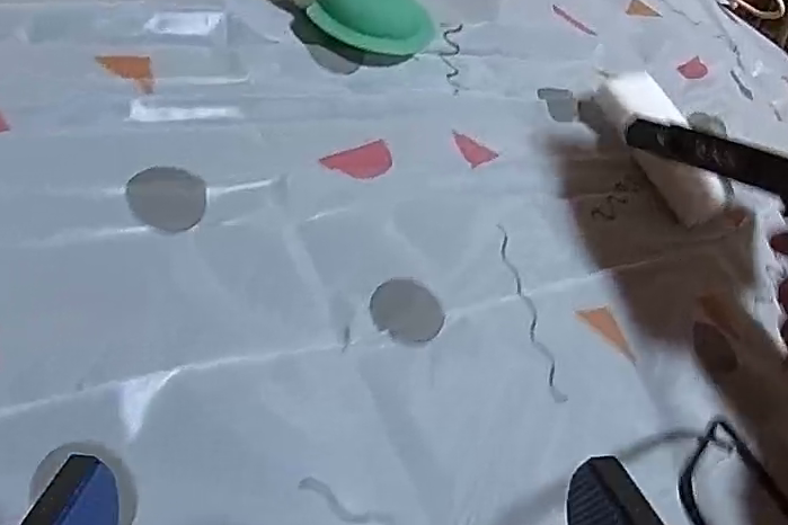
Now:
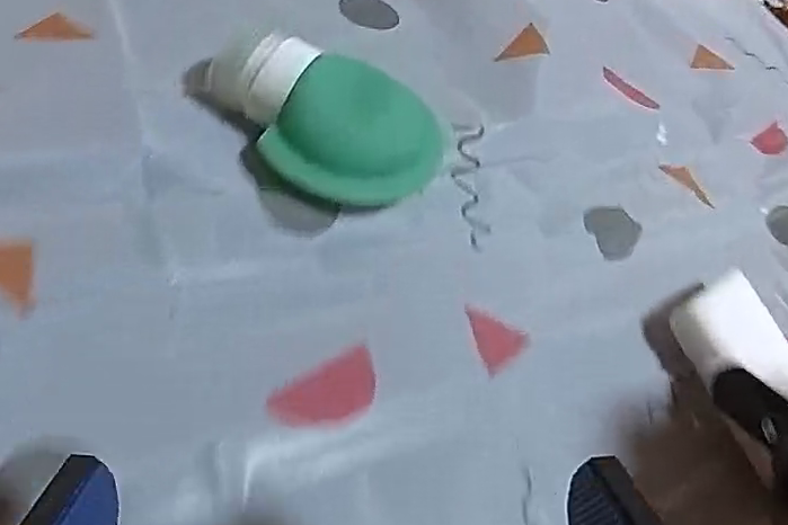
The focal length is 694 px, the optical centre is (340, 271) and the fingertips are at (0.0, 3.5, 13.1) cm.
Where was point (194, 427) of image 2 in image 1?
[269, 169]
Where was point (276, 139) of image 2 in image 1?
[318, 9]
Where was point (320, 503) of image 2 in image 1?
[359, 223]
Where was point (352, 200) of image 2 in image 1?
[373, 50]
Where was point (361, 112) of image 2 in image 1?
out of view
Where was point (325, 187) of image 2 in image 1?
[353, 40]
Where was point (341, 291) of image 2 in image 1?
[365, 104]
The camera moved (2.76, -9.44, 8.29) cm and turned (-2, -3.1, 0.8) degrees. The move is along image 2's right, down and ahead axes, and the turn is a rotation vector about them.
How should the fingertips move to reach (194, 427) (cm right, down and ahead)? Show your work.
Same point in image 1: (269, 169)
Lens distortion: small
Corrected for the turn = (269, 169) rotated by (2, 3.1, -0.8) degrees = (305, 145)
Disparity in y = 145 - 427 = -282 px
Pixels from centre = 145 - 271 = -126 px
Depth = (focal length * move down - pixels from centre * move ahead) / disparity = (694 * (-9.44) - (-126) * 8.29) / (-282) = (-6551.36 - (-1044.54)) / (-282) = -5506.82 / (-282) = 19.5 cm
Right of the camera ~ -4.2 cm
Down from the camera ~ 4.5 cm
Offset = (right, down, depth) - fingertips = (-4.2, 4.5, 19.5) - (0.0, 3.5, 13.1) = (-4.2, 1.0, 6.4) cm
Is that point where the fingertips would close? no
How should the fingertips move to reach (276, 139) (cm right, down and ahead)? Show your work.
Same point in image 1: (318, 9)
Lens distortion: too large to triangulate
Depth ~ 24.1 cm
Right of the camera = (x - centre x) * depth / focal length = (276 - 340) * 24.1 / 694 = -2.2 cm
Down from the camera = (y - centre y) * depth / focal length = (139 - 271) * 24.1 / 694 = -4.6 cm
Offset = (right, down, depth) - fingertips = (-2.2, -4.6, 24.1) - (0.0, 3.5, 13.1) = (-2.2, -8.1, 11.0) cm
Is that point where the fingertips would close? no
